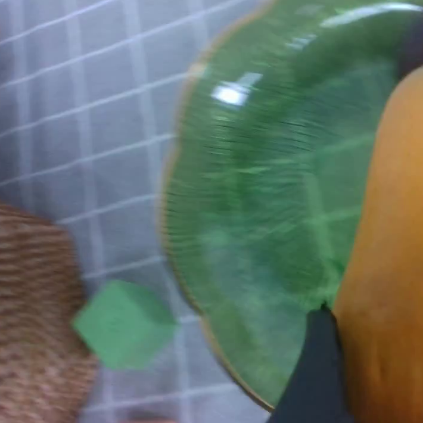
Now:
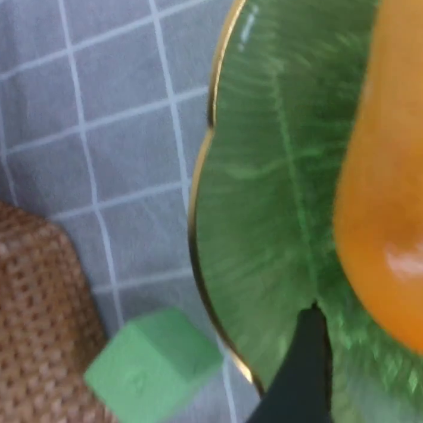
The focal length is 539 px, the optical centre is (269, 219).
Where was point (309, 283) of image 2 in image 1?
[238, 256]
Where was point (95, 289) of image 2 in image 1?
[87, 275]
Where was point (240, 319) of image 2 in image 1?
[188, 265]
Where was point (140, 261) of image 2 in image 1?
[120, 251]
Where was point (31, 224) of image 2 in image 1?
[44, 222]
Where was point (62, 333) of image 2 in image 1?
[62, 296]
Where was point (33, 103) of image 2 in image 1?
[53, 143]
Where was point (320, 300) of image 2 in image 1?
[245, 268]
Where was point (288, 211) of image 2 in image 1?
[225, 205]
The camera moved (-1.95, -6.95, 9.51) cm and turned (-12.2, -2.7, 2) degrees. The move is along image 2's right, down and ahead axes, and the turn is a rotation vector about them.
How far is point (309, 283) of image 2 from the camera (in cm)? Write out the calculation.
Match in image 1: (238, 256)
Lens distortion: small
Corrected for the turn = (238, 256) rotated by (12.2, 2.7, -2) degrees = (263, 141)
Disparity in y = 141 - 283 = -142 px
Pixels from centre = 141 - 219 = -78 px
Depth = (focal length * move down - pixels from centre * move ahead) / disparity = (539 * (-6.95) - (-78) * 9.51) / (-142) = (-3746.05 - (-741.78)) / (-142) = -3004.27 / (-142) = 21.2 cm
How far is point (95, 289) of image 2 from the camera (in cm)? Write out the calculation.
Match in image 1: (87, 275)
Lens distortion: small
Corrected for the turn = (87, 275) rotated by (12.2, 2.7, -2) degrees = (115, 166)
Disparity in y = 166 - 289 = -123 px
Pixels from centre = 166 - 219 = -53 px
Depth = (focal length * move down - pixels from centre * move ahead) / disparity = (539 * (-6.95) - (-53) * 9.51) / (-123) = (-3746.05 - (-504.03)) / (-123) = -3242.02 / (-123) = 26.4 cm
